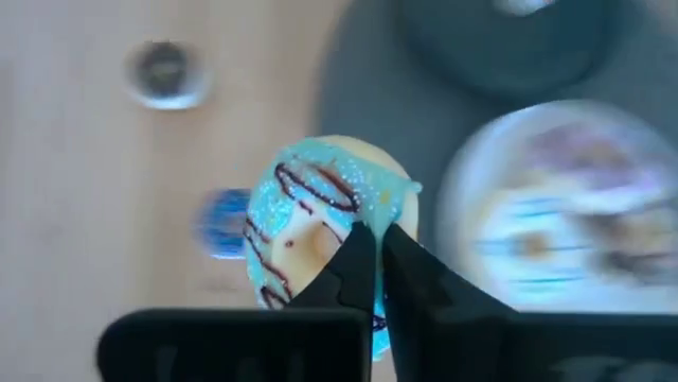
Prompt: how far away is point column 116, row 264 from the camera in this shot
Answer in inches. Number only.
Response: 9.0

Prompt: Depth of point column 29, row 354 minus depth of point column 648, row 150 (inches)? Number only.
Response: -2.5

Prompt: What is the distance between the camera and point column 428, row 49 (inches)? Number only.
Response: 11.0

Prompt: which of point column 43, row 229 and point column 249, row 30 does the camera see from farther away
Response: point column 249, row 30

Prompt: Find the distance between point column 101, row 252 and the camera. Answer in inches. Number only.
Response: 9.0

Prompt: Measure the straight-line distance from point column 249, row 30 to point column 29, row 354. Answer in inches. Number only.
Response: 10.3

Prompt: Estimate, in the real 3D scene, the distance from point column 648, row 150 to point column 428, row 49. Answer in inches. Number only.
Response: 7.7

